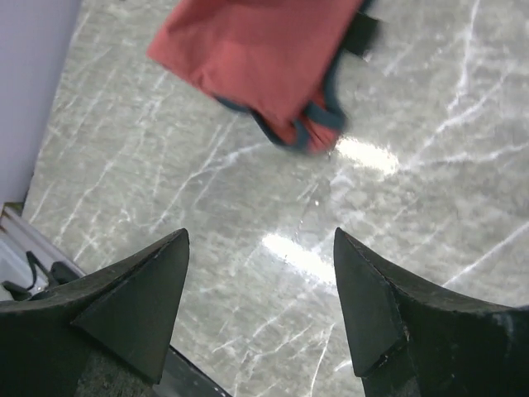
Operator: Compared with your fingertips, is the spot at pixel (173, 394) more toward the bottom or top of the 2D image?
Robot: Bottom.
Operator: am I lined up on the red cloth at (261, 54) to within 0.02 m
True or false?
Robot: False.
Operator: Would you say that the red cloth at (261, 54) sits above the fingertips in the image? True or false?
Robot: True.
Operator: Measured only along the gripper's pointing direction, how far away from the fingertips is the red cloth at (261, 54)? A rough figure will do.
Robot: 0.26 m.
